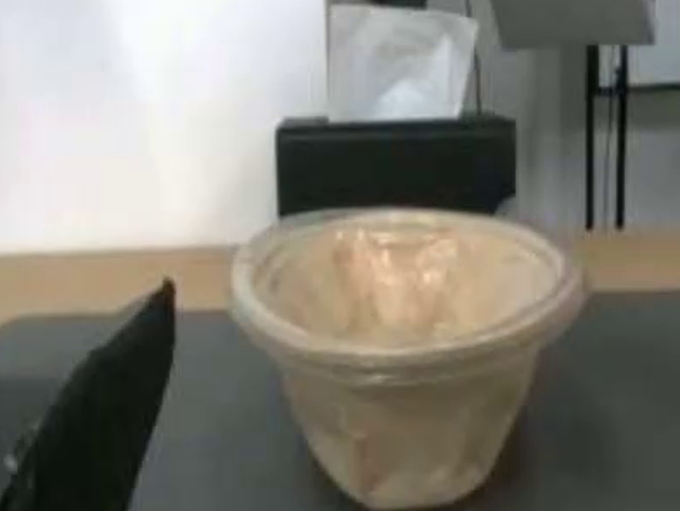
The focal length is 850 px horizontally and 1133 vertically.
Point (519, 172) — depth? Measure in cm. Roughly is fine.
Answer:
276 cm.
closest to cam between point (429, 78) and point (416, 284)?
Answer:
Point (416, 284).
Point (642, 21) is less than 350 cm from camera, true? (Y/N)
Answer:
Y.
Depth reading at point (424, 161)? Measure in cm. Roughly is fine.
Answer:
68 cm.
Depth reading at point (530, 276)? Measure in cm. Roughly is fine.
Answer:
39 cm.
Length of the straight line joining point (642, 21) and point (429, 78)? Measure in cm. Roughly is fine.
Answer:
116 cm.
